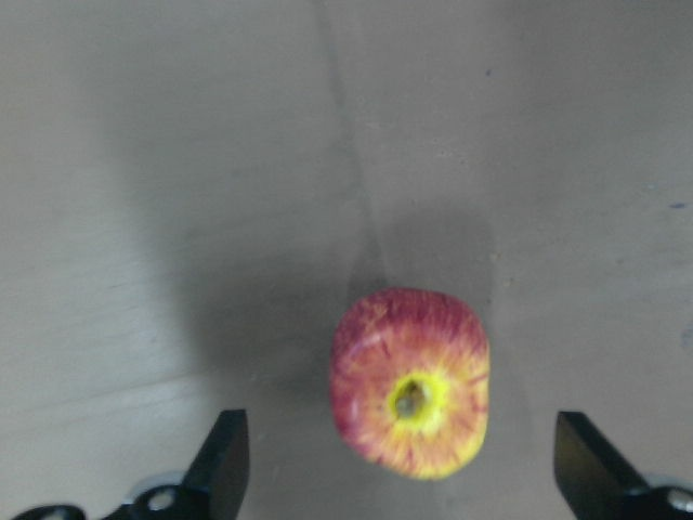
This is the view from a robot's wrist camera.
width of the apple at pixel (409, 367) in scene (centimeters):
5.2
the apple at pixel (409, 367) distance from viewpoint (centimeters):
16.4
